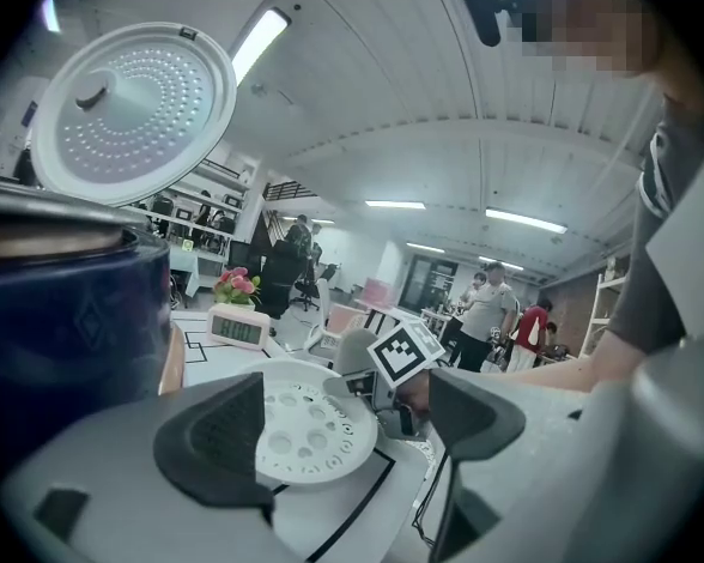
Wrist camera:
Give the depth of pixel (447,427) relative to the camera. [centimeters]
It's roughly 6.4 cm from the lens.
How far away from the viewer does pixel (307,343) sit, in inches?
That's 49.3 in.
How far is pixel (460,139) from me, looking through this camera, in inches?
Close to 64.0 in.
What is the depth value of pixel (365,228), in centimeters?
The camera is 483.7 cm from pixel (365,228).
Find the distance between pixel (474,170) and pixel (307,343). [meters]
I get 3.005 m.
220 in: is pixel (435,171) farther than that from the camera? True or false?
false
